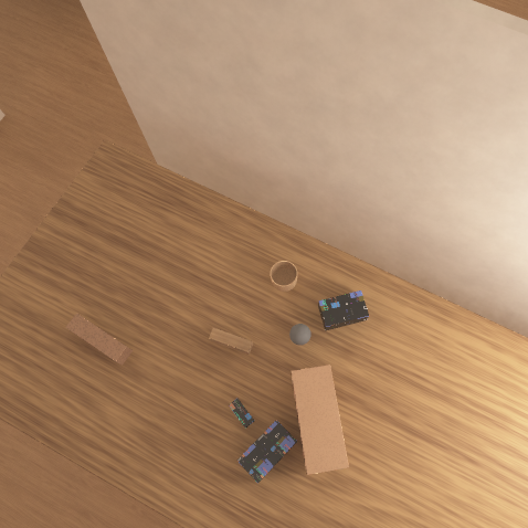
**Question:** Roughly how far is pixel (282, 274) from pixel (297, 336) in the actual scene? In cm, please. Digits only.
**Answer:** 14

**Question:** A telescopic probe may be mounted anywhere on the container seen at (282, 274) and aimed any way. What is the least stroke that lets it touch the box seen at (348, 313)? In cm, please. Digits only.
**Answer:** 6

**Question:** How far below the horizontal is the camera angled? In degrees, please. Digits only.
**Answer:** 69

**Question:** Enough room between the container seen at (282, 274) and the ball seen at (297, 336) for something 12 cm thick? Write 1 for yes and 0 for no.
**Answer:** 0

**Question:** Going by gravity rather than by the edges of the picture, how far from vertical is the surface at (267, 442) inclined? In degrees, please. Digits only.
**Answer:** 90

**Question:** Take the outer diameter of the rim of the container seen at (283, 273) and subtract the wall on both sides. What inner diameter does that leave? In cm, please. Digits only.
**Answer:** 5

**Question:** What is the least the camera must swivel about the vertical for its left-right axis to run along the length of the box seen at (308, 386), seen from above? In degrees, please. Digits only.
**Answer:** 82

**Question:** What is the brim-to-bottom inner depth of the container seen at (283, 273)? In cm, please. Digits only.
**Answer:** 3

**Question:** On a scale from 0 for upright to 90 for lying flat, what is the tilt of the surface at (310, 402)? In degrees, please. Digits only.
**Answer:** 90

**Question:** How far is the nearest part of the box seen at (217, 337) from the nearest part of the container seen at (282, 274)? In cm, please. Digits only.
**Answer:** 11

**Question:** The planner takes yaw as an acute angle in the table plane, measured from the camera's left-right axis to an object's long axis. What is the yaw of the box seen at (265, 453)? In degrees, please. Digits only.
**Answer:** 44

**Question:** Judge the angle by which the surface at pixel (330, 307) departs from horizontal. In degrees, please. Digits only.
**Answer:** 0

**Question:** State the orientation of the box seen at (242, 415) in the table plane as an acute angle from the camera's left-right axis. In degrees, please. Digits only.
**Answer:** 52

